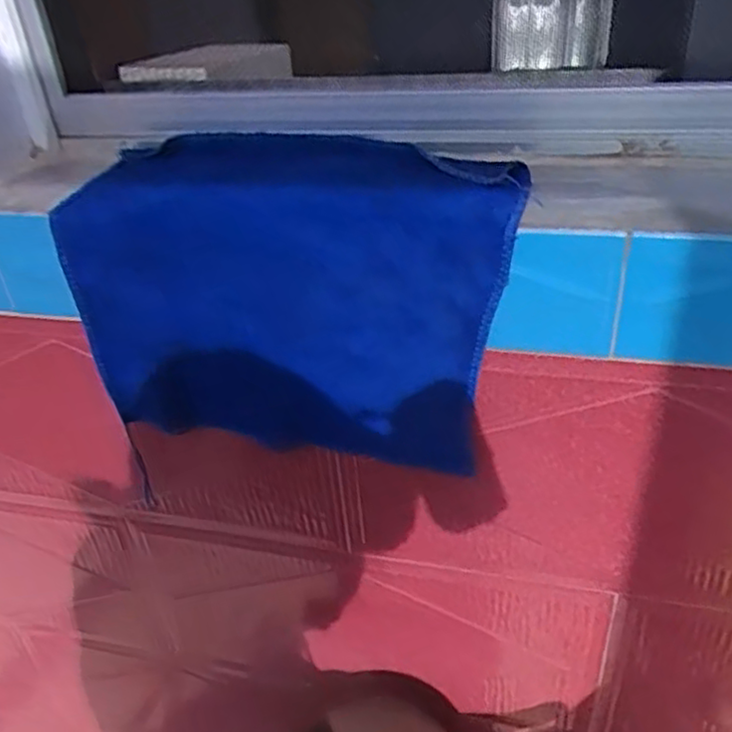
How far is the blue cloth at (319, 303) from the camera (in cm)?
49.3
